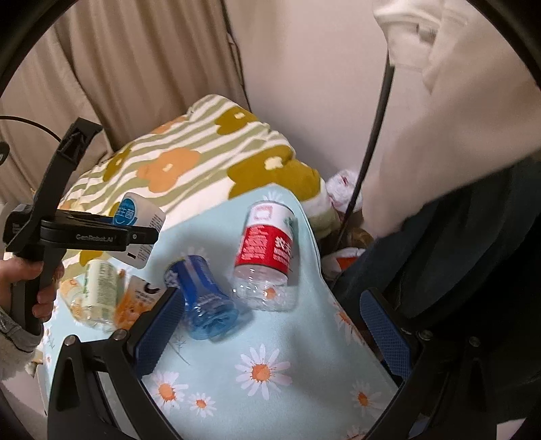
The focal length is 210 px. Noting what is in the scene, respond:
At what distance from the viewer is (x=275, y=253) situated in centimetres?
22.5

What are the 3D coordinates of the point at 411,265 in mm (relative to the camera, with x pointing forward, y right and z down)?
(165, 135, 34)

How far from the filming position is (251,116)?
0.875 meters

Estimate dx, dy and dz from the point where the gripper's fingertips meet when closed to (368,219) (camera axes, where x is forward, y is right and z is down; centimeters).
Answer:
(3.8, 8.4, -4.6)

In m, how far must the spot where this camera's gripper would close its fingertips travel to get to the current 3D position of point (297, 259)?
0.146

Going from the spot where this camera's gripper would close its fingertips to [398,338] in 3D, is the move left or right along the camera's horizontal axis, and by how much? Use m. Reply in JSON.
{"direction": "right", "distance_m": 0.052}

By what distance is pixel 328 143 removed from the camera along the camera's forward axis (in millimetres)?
735

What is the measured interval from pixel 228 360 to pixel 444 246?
0.251 meters

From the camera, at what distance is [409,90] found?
311 millimetres

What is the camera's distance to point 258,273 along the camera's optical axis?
0.705ft

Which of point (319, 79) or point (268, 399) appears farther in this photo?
point (319, 79)

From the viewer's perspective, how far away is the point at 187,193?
22.19 inches

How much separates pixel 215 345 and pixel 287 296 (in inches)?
4.39

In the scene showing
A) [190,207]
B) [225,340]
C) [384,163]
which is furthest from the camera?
[190,207]

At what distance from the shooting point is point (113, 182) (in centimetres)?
80.2

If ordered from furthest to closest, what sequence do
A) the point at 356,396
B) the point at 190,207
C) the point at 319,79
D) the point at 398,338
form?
the point at 319,79 > the point at 190,207 > the point at 356,396 > the point at 398,338

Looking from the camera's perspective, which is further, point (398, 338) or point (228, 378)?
point (228, 378)

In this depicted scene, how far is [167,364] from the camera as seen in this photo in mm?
210

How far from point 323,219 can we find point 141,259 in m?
0.427

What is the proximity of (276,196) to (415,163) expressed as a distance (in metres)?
0.255

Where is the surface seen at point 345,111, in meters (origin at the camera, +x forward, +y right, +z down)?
(0.554, 0.237, -0.378)

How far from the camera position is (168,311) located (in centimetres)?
8.9

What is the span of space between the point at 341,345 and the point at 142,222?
25.6 cm

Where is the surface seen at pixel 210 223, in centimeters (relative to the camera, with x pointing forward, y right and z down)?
(33.6, -10.0, -1.1)

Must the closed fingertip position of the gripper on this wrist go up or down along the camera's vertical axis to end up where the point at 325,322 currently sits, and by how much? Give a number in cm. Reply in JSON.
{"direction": "down", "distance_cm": 7.0}

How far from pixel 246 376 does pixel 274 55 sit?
1061 millimetres

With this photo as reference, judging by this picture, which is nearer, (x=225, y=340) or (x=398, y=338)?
(x=398, y=338)
